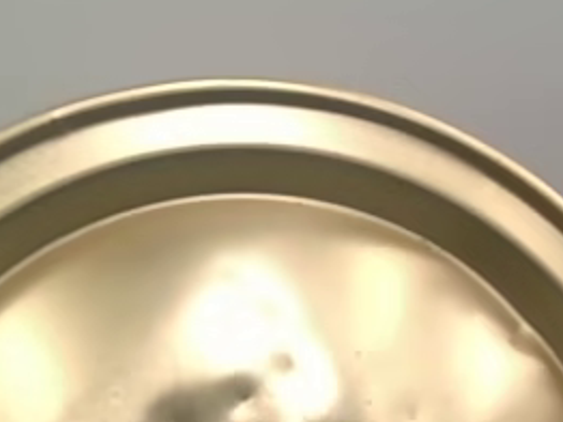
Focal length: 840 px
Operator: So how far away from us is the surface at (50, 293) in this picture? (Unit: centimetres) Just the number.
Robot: 15.7
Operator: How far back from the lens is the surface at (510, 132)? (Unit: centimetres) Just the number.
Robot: 37.1
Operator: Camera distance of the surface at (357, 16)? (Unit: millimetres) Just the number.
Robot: 346
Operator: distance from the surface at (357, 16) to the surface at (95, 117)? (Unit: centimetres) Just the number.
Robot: 20.4
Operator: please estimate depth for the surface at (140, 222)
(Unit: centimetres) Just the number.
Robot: 16.4
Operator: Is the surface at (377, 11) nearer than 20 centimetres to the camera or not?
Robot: no
